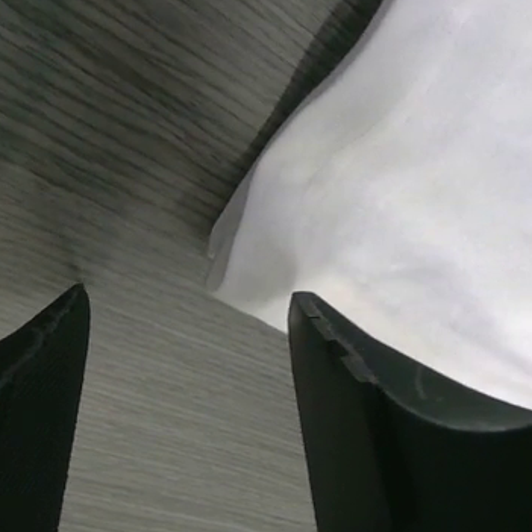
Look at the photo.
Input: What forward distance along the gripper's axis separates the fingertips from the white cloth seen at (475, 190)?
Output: ~3.3 cm.
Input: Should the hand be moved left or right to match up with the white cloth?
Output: Right.
